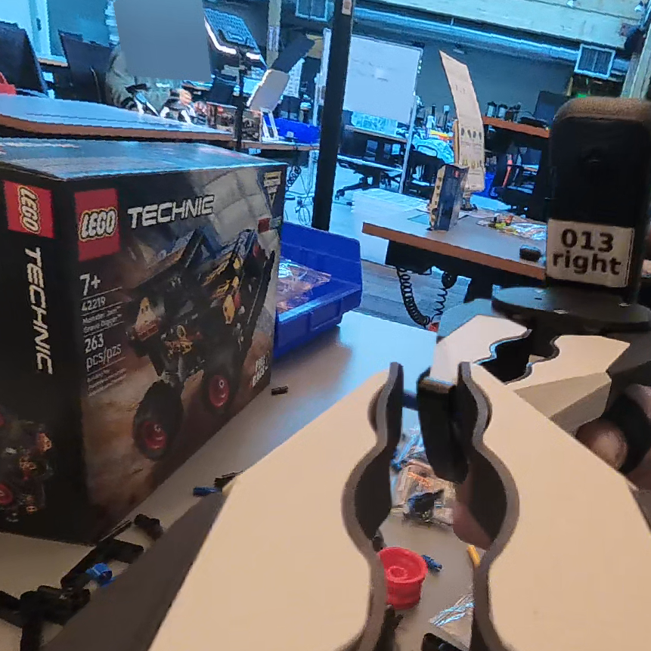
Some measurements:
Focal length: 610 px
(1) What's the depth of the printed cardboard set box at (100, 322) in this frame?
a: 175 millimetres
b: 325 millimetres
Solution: b
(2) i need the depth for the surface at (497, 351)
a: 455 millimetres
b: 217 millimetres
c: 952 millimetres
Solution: b
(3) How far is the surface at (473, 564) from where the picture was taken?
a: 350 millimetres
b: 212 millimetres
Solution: a
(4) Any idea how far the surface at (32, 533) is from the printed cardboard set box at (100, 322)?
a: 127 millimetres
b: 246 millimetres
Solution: a
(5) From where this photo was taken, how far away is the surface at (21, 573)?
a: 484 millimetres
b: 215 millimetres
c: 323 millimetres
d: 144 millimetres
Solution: c
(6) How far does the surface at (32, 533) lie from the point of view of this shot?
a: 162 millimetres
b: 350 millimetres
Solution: b
